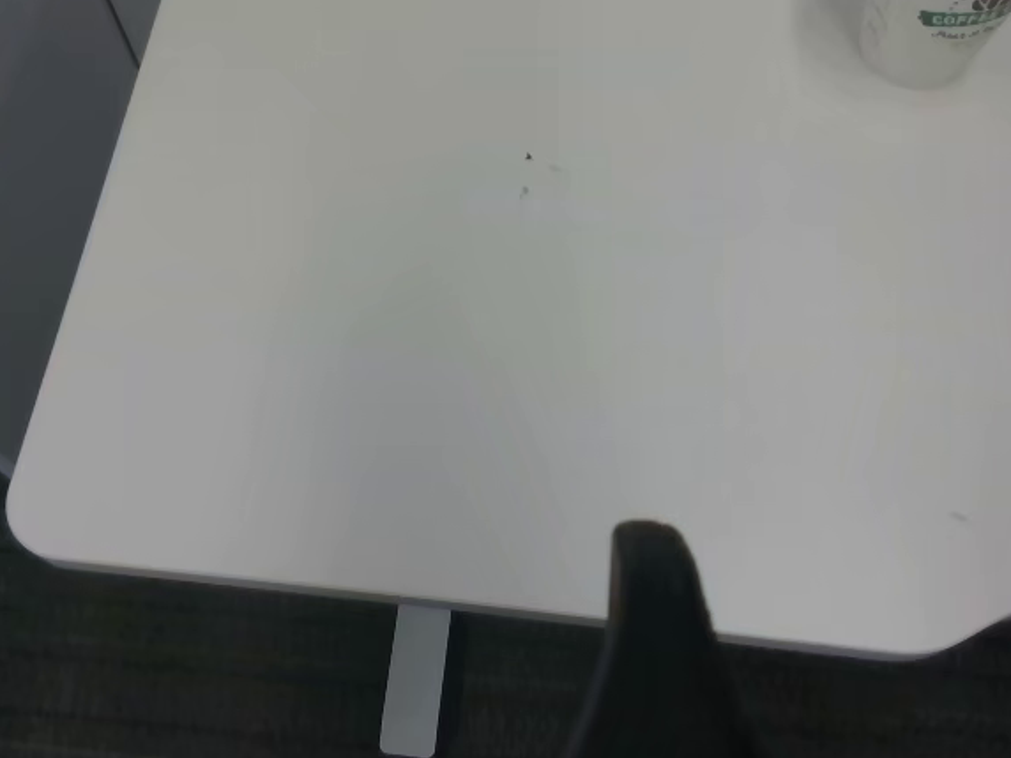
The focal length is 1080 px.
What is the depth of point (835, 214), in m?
0.56
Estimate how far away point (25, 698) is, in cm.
131.9
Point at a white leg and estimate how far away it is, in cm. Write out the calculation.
Pixel: (410, 721)
Endpoints: (388, 678), (441, 684)
Size in the image = √((441 − 388)² + (684 − 678)²) = 53 px
Actual size ≈ 6.3 cm
Distance from the camera = focal length × actual size ÷ size in the image = 1080 × 6.3 ÷ 53 = 128.4 cm
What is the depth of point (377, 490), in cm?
50.9
